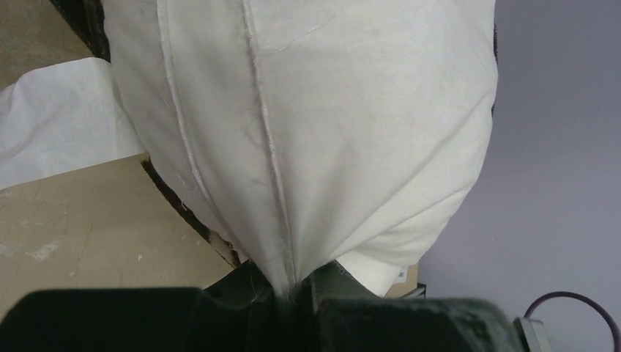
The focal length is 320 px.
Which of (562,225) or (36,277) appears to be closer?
(36,277)

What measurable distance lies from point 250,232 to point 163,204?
341 mm

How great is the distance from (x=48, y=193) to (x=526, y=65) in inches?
34.04

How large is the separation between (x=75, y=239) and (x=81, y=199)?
0.135 feet

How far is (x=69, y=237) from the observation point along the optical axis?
31.9cm

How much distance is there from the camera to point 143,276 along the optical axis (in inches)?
14.65

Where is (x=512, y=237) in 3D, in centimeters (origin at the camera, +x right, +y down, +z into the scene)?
(45.5, 13.6, 72.0)

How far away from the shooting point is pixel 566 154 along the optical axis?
644 millimetres

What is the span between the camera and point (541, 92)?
0.670 metres

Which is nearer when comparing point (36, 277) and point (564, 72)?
point (36, 277)

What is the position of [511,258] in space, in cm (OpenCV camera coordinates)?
(45.6, 18.4, 72.4)

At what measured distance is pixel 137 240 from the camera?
1.195 ft

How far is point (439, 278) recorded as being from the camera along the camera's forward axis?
0.848 metres

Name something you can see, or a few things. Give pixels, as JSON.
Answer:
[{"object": "white strip", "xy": [51, 139]}, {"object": "white pillow", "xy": [307, 132]}]

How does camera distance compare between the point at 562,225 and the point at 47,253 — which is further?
the point at 562,225

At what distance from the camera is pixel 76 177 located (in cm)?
32.0

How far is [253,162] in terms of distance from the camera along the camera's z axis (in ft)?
0.284

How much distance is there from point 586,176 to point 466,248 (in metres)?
0.297
